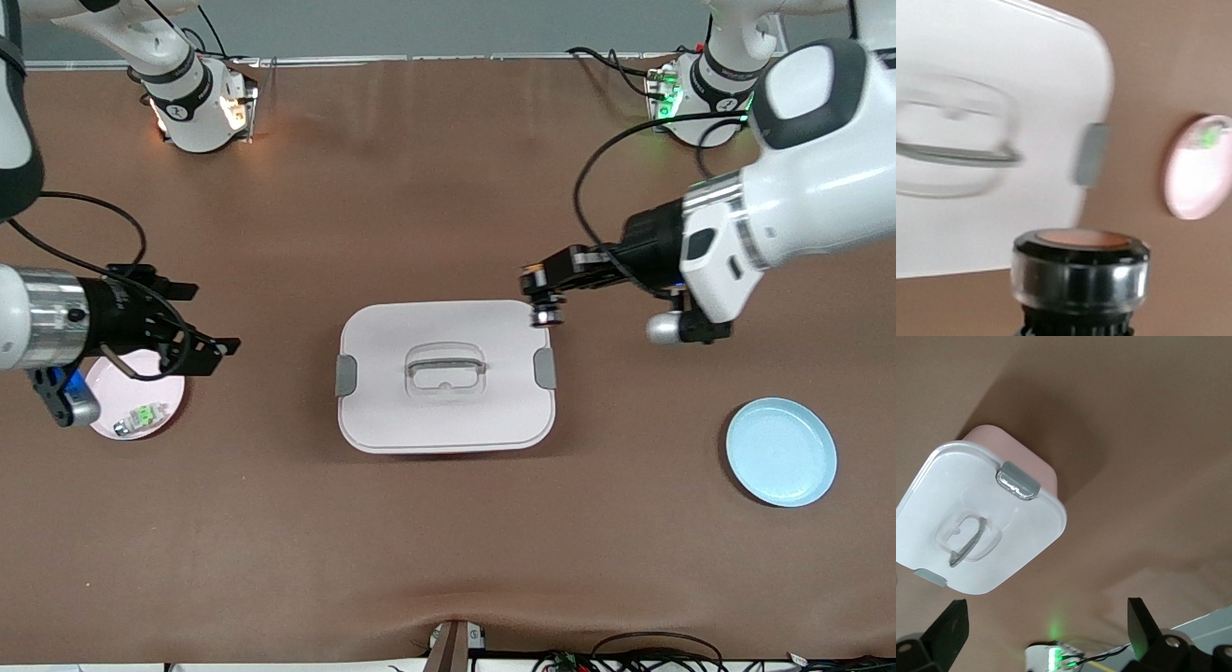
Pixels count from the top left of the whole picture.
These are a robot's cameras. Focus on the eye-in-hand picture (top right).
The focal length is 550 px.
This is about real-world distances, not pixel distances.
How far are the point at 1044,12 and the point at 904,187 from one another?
180mm

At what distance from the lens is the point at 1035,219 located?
0.523m

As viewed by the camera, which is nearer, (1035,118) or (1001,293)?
(1035,118)

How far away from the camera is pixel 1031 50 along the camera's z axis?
1.516ft

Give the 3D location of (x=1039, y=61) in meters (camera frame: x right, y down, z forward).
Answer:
(-0.020, -0.088, 0.469)

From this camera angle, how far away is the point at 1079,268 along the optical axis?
0.125 meters

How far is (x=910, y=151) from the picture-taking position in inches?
16.57

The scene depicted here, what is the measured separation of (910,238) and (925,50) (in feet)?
0.484

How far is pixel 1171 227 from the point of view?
3.047ft

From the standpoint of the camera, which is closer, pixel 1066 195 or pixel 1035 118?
pixel 1035 118

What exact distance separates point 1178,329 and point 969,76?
786mm

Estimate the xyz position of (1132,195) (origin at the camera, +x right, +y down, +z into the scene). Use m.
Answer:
(0.106, 0.043, 0.840)

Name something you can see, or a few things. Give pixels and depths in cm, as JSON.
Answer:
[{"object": "orange switch", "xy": [1075, 333], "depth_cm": 12.9}]

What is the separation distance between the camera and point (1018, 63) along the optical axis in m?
0.458

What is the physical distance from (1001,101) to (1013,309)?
1.262 feet

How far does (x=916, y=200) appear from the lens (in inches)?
17.25

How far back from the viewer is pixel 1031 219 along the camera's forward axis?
0.520 m

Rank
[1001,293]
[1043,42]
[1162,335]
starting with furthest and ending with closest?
[1162,335] → [1001,293] → [1043,42]
